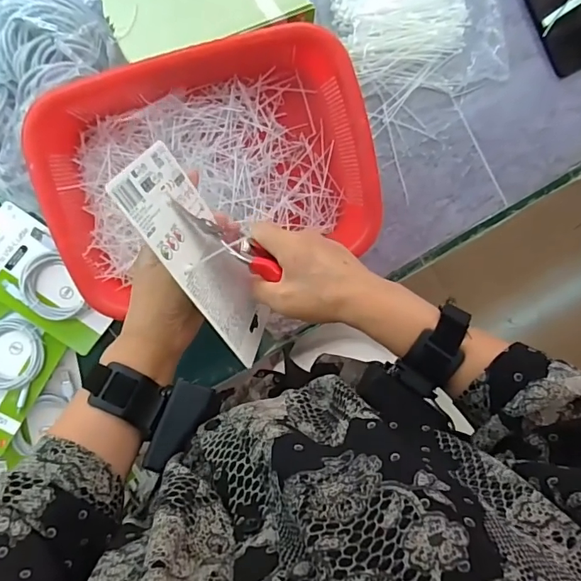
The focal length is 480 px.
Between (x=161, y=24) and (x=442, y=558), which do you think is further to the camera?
(x=161, y=24)

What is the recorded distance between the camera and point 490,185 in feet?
1.94

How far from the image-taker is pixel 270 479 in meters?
0.29

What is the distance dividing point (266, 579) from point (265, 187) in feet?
1.38

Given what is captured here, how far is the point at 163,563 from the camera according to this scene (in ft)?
0.76

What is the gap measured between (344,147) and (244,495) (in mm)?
405

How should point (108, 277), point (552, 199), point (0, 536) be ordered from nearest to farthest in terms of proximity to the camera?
point (0, 536)
point (108, 277)
point (552, 199)

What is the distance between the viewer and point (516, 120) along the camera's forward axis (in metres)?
0.58

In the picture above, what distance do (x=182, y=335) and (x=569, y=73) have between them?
545 millimetres

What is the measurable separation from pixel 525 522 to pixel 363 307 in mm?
177

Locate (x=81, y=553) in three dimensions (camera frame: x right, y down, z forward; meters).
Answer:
(-0.137, 0.172, 0.315)

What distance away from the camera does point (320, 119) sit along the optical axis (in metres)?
0.55

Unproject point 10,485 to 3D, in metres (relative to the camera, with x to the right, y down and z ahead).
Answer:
(-0.178, 0.124, 0.305)

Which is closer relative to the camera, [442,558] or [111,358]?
[442,558]

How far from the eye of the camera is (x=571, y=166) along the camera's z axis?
1.938 ft

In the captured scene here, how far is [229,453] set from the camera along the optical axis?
0.31 meters

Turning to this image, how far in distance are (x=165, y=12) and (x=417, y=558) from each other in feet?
1.59

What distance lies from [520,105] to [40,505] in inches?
24.67

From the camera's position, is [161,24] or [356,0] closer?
[161,24]

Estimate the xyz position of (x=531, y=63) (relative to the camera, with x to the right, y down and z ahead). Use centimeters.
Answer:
(28.4, -26.7, 56.8)

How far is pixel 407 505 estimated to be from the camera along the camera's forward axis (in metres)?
0.22

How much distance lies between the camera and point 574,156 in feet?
1.94

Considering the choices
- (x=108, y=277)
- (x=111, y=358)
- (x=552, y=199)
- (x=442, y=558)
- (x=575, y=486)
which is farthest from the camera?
(x=552, y=199)
